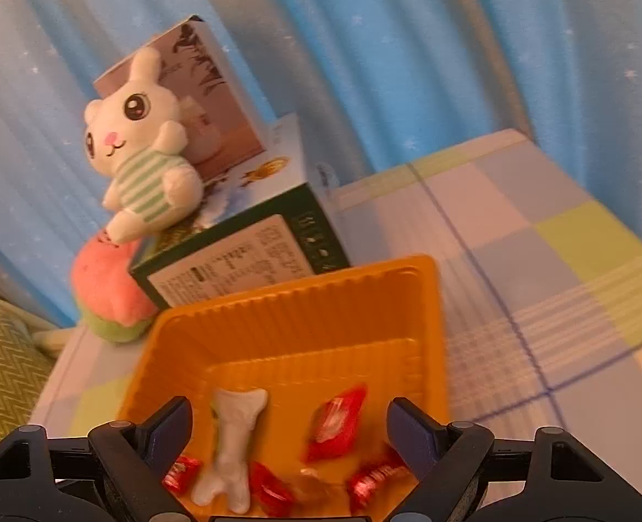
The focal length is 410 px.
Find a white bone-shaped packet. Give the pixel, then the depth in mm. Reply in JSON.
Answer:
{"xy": [233, 448], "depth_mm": 294}

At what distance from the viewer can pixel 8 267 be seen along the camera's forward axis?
1.106 metres

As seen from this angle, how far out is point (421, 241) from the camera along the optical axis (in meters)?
0.432

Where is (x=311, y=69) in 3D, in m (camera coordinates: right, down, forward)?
(-0.009, -0.269, 0.533)

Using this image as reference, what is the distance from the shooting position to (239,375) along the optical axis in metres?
0.379

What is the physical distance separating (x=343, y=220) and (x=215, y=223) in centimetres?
20.3

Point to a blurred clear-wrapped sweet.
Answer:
(313, 484)

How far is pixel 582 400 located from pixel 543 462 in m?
0.220

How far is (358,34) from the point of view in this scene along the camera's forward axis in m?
0.576

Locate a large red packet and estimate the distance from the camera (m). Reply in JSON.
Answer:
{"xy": [335, 423], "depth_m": 0.274}

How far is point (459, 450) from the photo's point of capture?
0.254 feet

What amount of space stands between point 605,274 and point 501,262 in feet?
0.336

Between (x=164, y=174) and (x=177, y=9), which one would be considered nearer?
(x=164, y=174)

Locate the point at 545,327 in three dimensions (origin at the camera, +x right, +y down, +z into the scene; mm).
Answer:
(179, 47, 288)

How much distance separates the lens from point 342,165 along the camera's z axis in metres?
0.615

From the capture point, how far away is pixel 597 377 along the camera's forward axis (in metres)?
0.237

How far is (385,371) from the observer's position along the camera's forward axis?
32.0cm

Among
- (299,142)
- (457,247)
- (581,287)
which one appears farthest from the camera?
(299,142)

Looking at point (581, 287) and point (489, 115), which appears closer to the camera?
point (581, 287)

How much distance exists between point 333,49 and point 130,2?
1.152 ft
